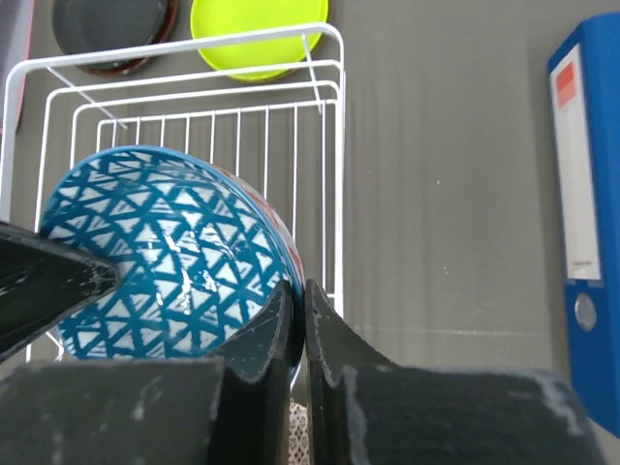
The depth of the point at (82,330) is 7.0 inches.
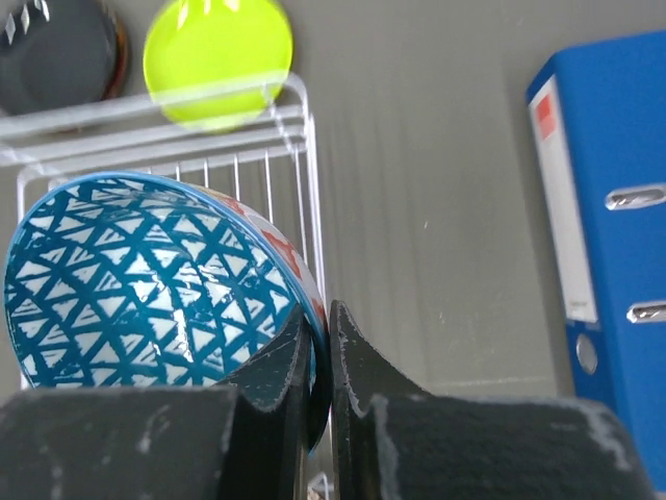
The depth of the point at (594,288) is 11.5 inches.
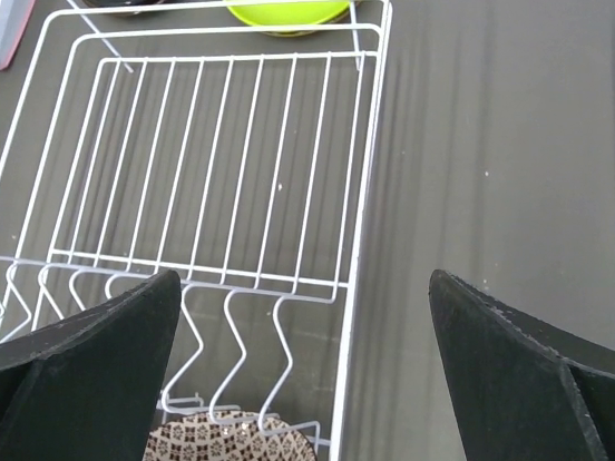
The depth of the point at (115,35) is 16.7 inches.
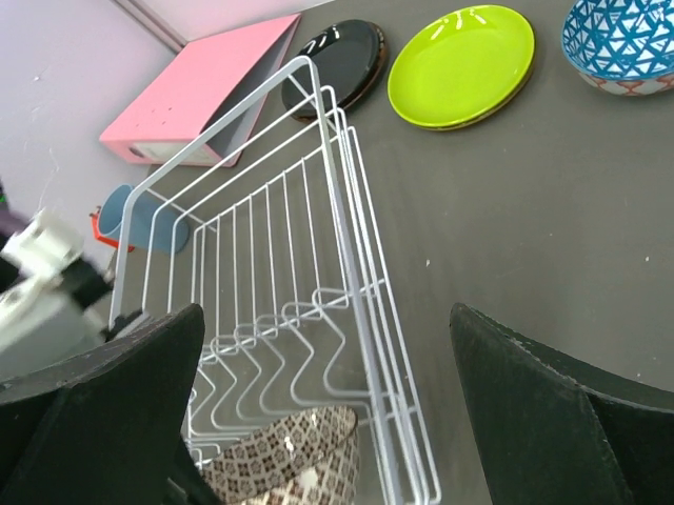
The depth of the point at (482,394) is 4.6 inches.
